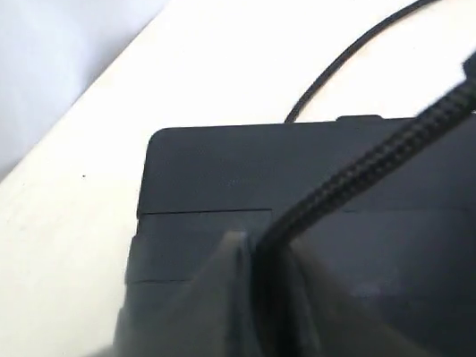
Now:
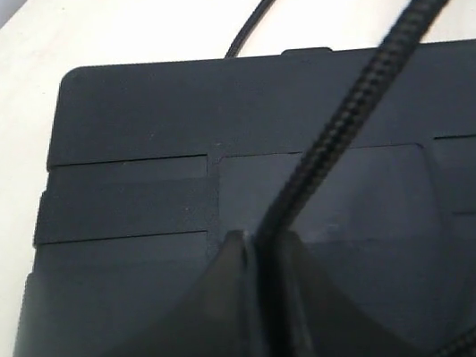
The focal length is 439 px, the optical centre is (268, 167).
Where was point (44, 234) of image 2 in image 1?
[133, 274]
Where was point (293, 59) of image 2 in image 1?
[346, 125]
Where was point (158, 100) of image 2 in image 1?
[230, 159]
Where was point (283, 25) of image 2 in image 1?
[336, 88]
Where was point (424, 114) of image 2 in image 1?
[469, 180]
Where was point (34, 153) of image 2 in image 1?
[116, 197]
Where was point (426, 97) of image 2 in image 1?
[470, 165]
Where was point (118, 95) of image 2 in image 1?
[196, 154]
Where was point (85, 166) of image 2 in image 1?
[168, 216]
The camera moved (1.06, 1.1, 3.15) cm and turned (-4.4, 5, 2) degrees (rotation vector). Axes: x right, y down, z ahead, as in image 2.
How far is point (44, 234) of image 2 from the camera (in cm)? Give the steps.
Match in image 1: (133, 274)
Lens distortion: small
Corrected for the turn = (133, 274) rotated by (4.4, -5, -2) degrees = (96, 247)
Parallax in x = 96 - 44 = 52 px
Pixels from centre = 96 - 268 = -172 px
Depth = (focal length * move right - pixels from centre * move ahead) / parallax = (439 * 1.06 - (-172) * 3.15) / 52 = (465.34 - (-541.8)) / 52 = 1007.14 / 52 = 19.4 cm
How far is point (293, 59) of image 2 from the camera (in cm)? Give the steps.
Match in image 1: (346, 125)
Lens distortion: small
Corrected for the turn = (346, 125) rotated by (4.4, -5, -2) degrees = (305, 89)
Parallax in y = 89 - 59 = 30 px
Pixels from centre = 89 - 167 = -78 px
Depth = (focal length * move down - pixels from centre * move ahead) / parallax = (439 * 1.1 - (-78) * 3.15) / 30 = (482.9 - (-245.7)) / 30 = 728.6 / 30 = 24.3 cm
